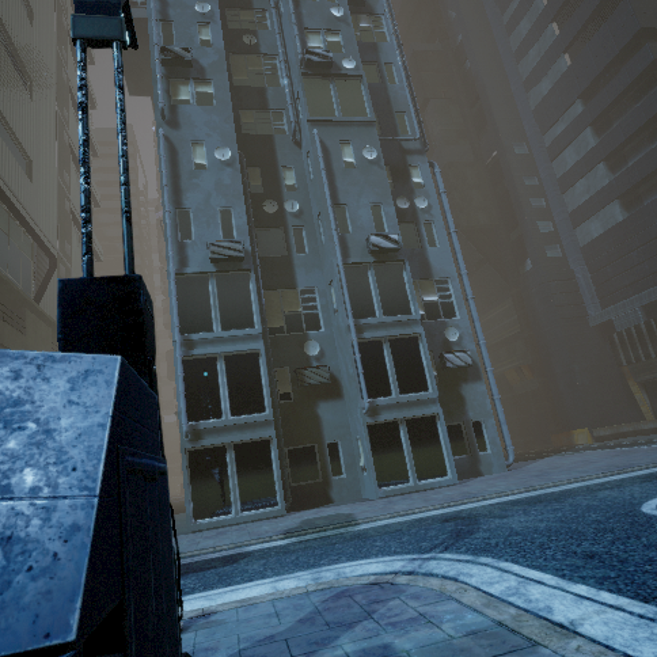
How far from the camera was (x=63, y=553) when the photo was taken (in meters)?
1.00

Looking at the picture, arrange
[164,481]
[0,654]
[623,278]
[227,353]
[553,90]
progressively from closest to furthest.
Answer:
[0,654] → [164,481] → [227,353] → [623,278] → [553,90]

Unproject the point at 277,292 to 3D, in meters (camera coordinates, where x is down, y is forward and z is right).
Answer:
(-1.39, 17.49, -2.09)

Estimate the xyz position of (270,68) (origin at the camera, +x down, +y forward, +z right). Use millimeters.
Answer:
(-12194, 21169, -2794)

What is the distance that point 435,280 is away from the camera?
19293 mm

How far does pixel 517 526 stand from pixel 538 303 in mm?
28088

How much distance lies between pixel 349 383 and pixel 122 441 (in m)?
14.5

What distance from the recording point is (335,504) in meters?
14.6

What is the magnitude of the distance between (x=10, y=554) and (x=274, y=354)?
15.6 m

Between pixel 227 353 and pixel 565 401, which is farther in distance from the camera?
pixel 565 401

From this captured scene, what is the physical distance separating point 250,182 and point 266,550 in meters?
15.2

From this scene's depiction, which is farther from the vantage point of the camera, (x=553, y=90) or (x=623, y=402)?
(x=553, y=90)

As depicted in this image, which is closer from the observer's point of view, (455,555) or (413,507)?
(455,555)

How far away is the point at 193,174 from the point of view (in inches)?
652

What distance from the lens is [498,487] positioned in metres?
12.2

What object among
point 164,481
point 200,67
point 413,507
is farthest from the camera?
point 200,67

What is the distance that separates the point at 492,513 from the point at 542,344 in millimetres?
26489

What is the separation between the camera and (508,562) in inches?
203

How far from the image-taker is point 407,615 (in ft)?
12.9

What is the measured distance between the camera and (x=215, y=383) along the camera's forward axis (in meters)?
14.3

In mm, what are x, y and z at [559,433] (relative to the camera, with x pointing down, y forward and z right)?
(7375, 30401, 15904)

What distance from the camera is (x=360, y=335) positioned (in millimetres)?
15796

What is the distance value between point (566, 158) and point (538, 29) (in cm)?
1042
